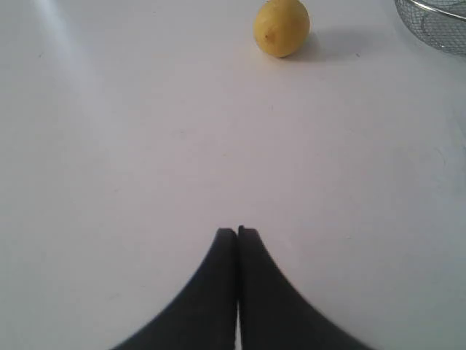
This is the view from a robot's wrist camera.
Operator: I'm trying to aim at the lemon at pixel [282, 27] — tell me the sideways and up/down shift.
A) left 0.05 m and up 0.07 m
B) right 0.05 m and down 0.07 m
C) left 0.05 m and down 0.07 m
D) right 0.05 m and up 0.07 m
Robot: D
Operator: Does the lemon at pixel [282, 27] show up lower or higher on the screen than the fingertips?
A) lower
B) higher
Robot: B
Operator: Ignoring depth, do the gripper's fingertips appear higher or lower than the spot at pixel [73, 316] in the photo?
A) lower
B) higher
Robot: B
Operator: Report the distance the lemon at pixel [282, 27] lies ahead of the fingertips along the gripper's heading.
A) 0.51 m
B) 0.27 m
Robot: B
